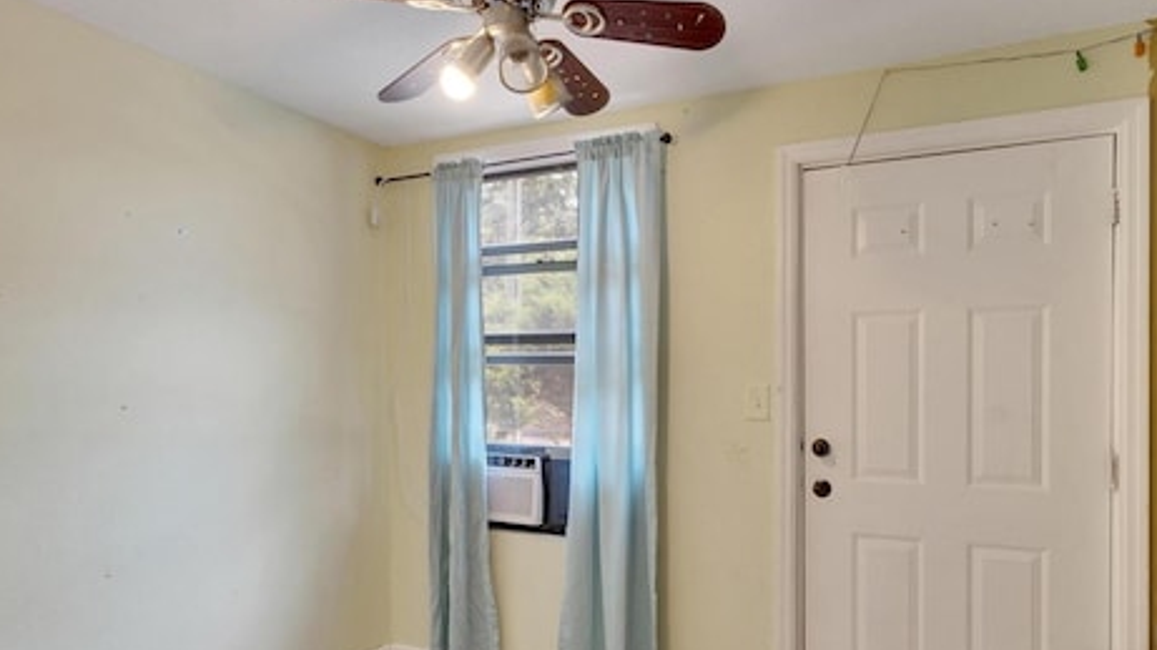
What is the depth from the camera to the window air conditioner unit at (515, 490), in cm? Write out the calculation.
Edges: (515, 452), (515, 527)
Real size across the view ≈ 32.5 cm
Size in the image = 527 - 452 = 75 px
Focal length ≈ 610 px
Depth = focal length * real size / size in the image = 610 * 32.5 / 75 = 264.3 cm
